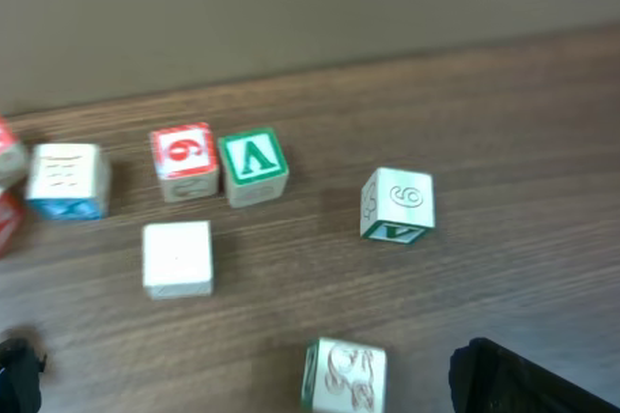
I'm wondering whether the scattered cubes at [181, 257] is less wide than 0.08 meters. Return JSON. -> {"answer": true}
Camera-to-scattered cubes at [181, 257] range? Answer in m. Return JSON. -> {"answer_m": 0.21}
